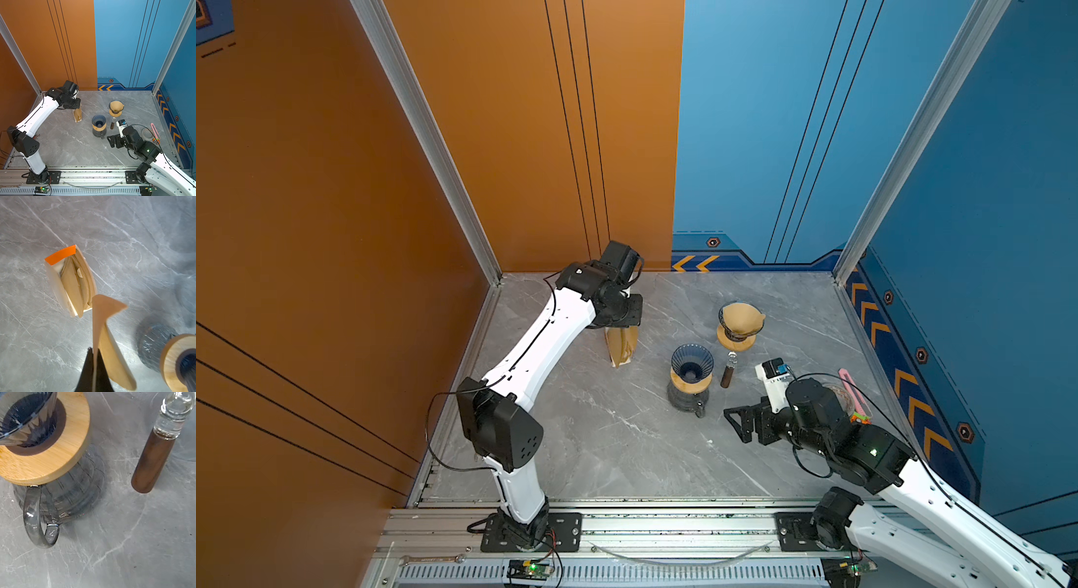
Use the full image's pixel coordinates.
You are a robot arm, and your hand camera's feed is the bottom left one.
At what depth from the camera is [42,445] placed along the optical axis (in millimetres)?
202

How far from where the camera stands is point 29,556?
11.11 inches

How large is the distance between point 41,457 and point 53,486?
36 millimetres

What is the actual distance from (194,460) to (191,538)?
3.22 inches

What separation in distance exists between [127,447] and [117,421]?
3.8 centimetres

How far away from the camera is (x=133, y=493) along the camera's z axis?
293 mm

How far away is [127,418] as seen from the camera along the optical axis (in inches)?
12.95

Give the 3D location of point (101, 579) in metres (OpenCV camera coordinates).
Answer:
(0.002, 0.087, 0.265)

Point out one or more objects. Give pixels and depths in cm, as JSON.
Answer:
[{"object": "carafe", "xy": [63, 495], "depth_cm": 24.3}]

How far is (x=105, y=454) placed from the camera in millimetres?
315

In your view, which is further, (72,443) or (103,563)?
(103,563)

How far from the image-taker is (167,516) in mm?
279

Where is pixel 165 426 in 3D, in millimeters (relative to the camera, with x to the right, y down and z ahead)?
(50, -46, 206)

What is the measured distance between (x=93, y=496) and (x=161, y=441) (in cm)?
9.4

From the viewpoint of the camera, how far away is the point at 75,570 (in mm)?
271

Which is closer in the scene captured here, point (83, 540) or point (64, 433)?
point (64, 433)

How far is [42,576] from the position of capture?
272 mm
